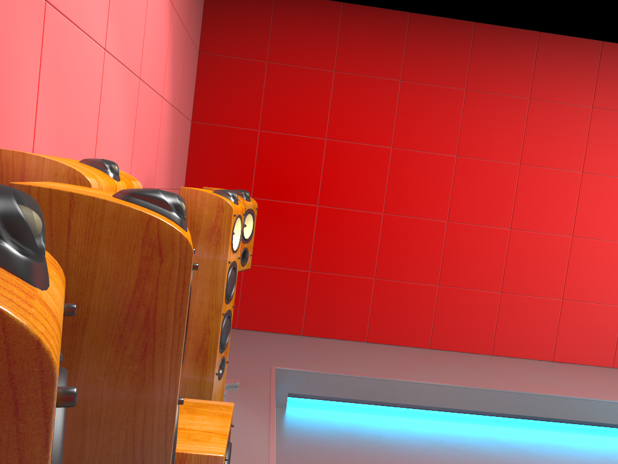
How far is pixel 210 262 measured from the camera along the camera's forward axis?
7.06 ft

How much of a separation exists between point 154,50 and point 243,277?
1886 millimetres

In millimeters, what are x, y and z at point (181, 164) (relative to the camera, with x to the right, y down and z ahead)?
(-886, -473, 3732)

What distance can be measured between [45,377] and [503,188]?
421 cm

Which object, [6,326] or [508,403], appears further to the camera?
[508,403]

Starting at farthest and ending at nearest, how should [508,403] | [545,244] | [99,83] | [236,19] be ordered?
[545,244] → [236,19] → [508,403] → [99,83]

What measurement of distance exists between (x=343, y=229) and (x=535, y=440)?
1.88 m

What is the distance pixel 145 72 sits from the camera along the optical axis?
250 centimetres

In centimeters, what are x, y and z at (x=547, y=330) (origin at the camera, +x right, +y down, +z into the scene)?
(187, 77, 421)

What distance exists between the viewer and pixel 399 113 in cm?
401

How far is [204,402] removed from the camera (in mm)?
1749

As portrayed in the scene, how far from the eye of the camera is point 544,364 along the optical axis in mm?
4138

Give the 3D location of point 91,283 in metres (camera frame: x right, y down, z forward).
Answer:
(-0.28, 0.07, 0.69)

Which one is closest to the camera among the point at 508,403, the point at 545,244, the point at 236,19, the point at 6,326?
the point at 6,326

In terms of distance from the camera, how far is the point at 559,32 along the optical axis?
4047 mm

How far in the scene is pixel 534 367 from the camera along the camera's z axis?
402 cm

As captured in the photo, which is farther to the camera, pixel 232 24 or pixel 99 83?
pixel 232 24

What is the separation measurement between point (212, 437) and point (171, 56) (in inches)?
87.7

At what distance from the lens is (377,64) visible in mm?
3970

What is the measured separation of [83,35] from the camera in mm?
1714

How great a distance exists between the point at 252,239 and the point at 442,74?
2121 millimetres

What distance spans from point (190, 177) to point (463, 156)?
2.06 meters

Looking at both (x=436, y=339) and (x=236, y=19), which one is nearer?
(x=236, y=19)
